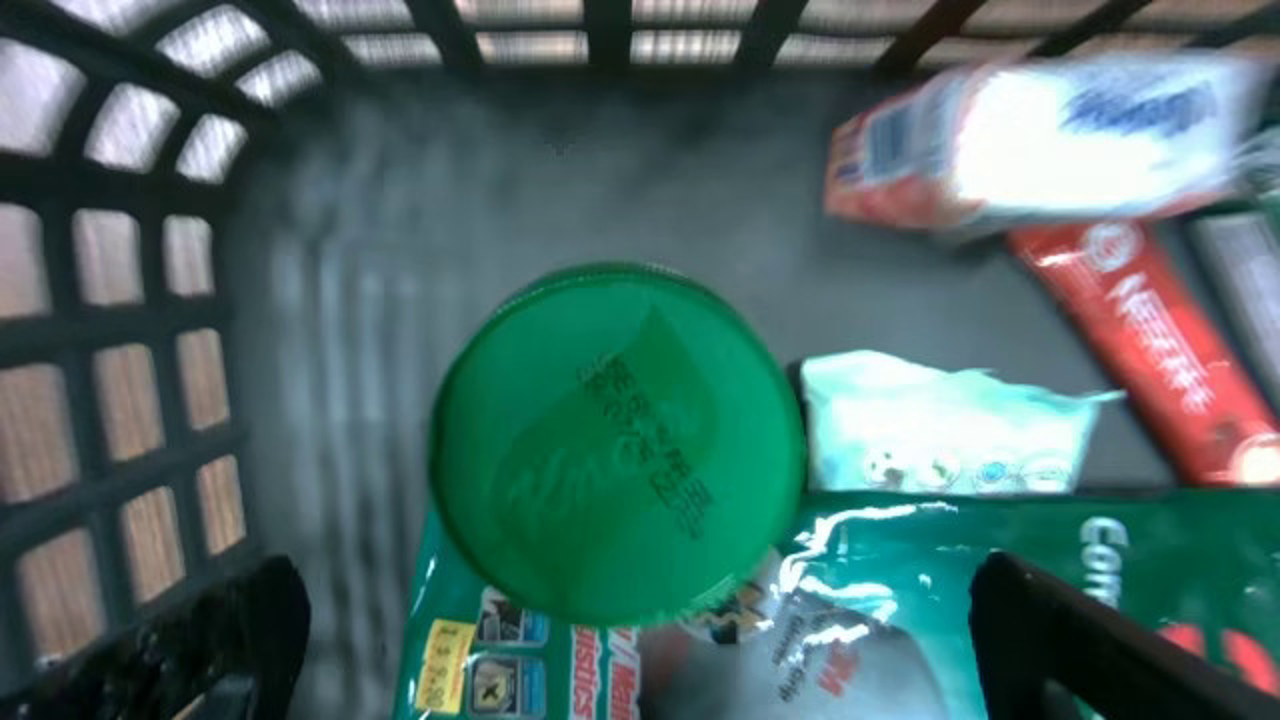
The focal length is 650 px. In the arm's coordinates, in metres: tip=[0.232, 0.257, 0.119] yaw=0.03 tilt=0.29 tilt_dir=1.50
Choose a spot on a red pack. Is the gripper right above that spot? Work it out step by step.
Red pack: pixel (1101, 263)
Spot straight below the gripper: (633, 542)
Error right in the picture ≈ 0.136 m
Error up in the picture ≈ 0.047 m
Picture right, in the arm's axes = (cos(yaw), sin(yaw)) = (cos(0.03), sin(0.03)) = (1.000, 0.030)
Picture up, in the arm's axes = (-sin(yaw), cos(yaw)) = (-0.030, 1.000)
Move = error right × picture right + error up × picture up = 0.136 × (1.000, 0.030) + 0.047 × (-0.030, 1.000) = (0.135, 0.051) m
Target = tip + move = (0.232, 0.257) + (0.135, 0.051) = (0.367, 0.308) m
Length of the move = √(0.135² + 0.051²) = 0.144 m
Lined up (within 0.02 m)? 0.144 ≥ 0.02, so no
